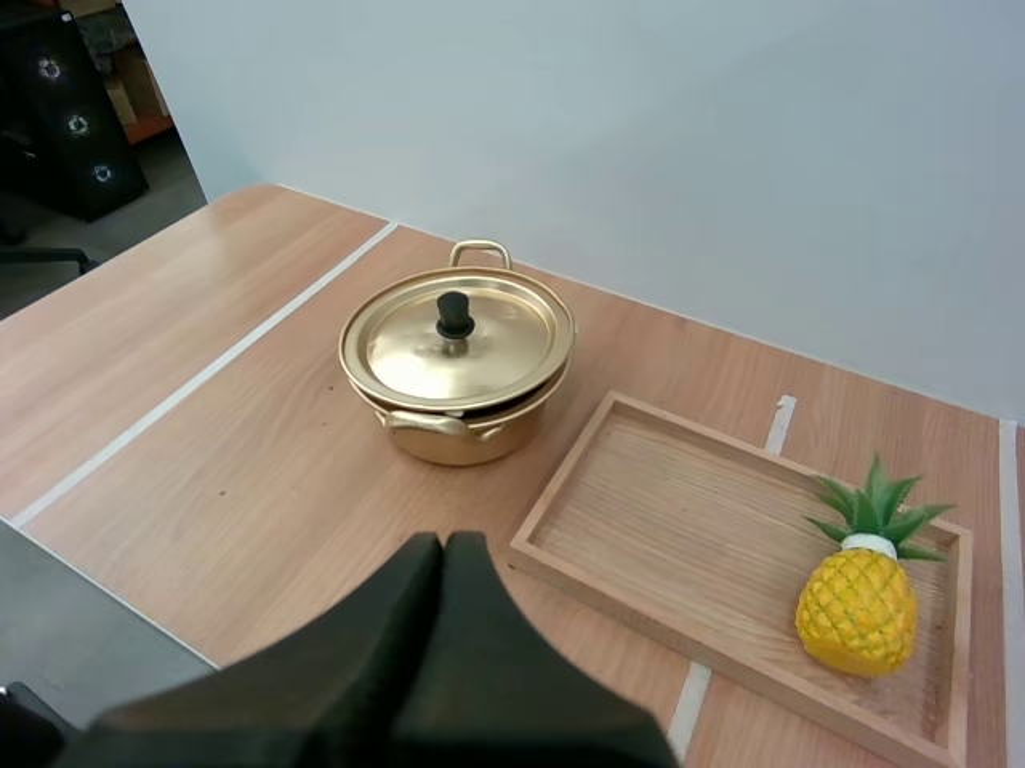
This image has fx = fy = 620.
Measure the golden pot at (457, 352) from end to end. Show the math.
Real size ≈ 16.5 cm
Opposite edges: (409, 278), (529, 438)
Size in pixels = sqrt((529 - 409)^2 + (438 - 278)^2) = 200 px
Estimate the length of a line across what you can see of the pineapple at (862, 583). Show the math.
Real size ≈ 11.4 cm
Opposite edges: (838, 669), (891, 482)
Size in pixels = sqrt((891 - 838)^2 + (669 - 482)^2) = 194 px
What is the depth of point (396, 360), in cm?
43.8
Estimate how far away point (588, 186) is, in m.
0.551
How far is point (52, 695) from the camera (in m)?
1.034
